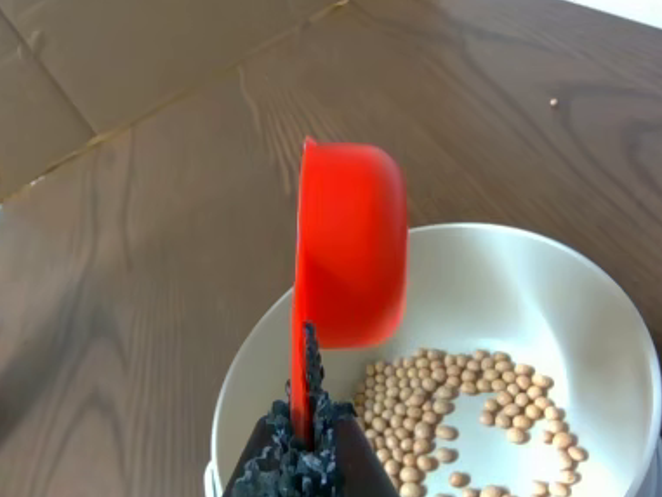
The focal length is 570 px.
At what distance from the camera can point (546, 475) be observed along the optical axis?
23.1 cm

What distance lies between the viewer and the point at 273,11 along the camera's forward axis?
2.910ft

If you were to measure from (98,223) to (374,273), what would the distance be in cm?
64.1

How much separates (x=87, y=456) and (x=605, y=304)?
361 millimetres

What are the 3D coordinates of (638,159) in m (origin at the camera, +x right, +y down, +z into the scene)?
(0.209, -0.061, 0.400)

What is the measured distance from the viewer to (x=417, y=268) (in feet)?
0.923

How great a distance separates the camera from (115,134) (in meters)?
0.916

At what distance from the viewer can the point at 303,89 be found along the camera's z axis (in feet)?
2.379

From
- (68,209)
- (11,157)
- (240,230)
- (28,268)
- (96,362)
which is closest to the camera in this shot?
(96,362)

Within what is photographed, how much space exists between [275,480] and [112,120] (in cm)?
93.9

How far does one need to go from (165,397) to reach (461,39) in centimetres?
49.4

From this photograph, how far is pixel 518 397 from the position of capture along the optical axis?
0.849 feet

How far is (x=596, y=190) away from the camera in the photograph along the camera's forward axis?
394mm

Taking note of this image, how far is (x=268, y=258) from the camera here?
487mm

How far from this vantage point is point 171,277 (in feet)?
1.735

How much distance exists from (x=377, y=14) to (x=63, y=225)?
525 millimetres

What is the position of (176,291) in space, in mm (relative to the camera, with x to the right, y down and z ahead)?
(-143, 39, 509)

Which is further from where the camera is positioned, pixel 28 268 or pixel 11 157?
pixel 11 157

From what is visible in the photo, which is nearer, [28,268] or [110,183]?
[28,268]

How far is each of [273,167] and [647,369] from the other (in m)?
0.465

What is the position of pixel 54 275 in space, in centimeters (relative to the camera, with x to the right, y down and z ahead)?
(-32.3, 3.1, 63.3)

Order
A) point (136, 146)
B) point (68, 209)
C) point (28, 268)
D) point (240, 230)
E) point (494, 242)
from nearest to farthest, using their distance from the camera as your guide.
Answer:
point (494, 242) → point (240, 230) → point (28, 268) → point (68, 209) → point (136, 146)

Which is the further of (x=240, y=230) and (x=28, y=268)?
(x=28, y=268)
